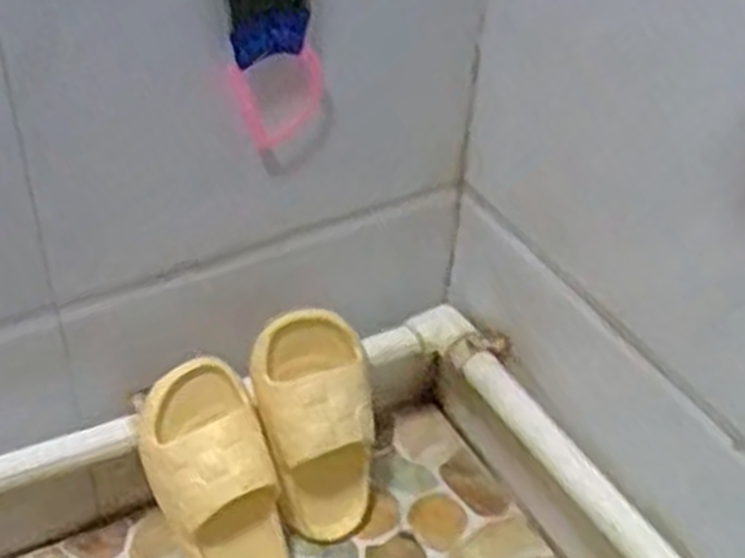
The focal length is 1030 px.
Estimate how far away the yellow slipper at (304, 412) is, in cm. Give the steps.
Edge pixels: (293, 311), (339, 541)
Real size across the line of sight: about 21.9 cm
Size in the image = sqrt((339 - 293)^2 + (541 - 311)^2) = 235 px
Depth = focal length * real size / size in the image = 1030 * 21.9 / 235 = 96.0 cm
